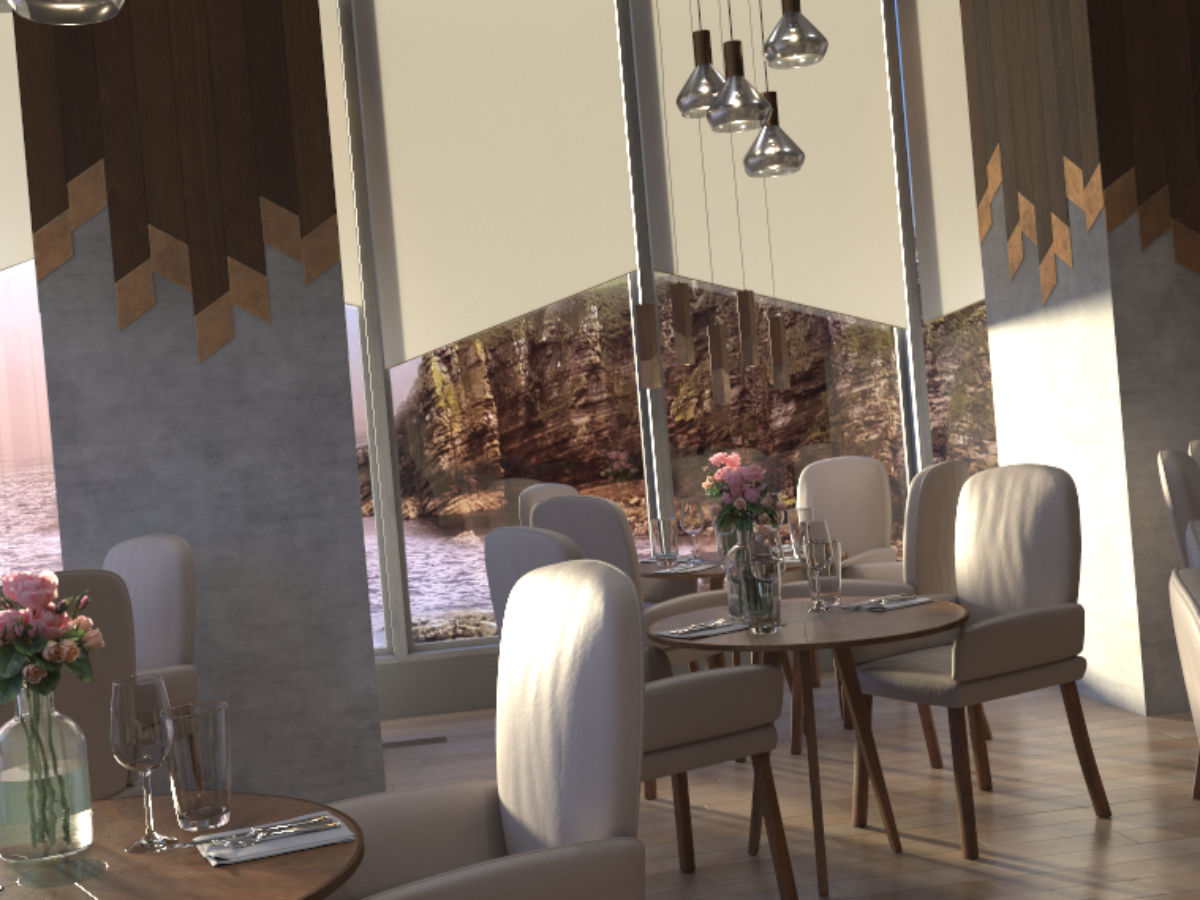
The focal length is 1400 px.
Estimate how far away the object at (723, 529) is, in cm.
522.0
